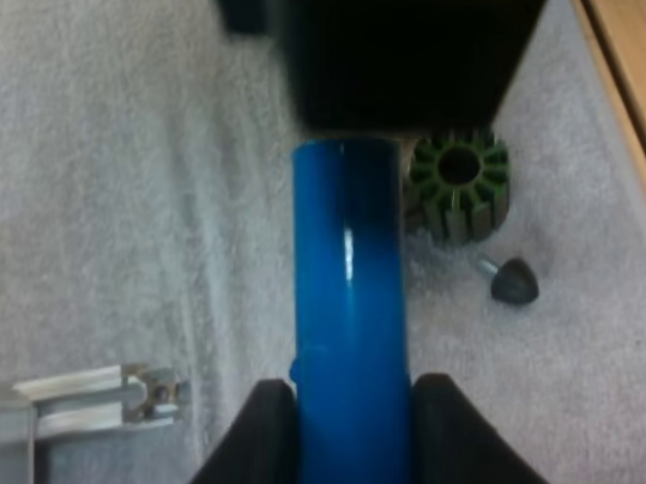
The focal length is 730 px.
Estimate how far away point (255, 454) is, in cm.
7.5
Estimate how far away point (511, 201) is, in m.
0.32
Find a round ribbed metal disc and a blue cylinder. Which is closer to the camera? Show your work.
Round ribbed metal disc: pixel (457, 187), depth ≈ 28.7 cm
Blue cylinder: pixel (350, 367), depth ≈ 9.1 cm
Comparison: 9.1 < 28.7
Closer to the camera: blue cylinder
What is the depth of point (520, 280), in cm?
29.3
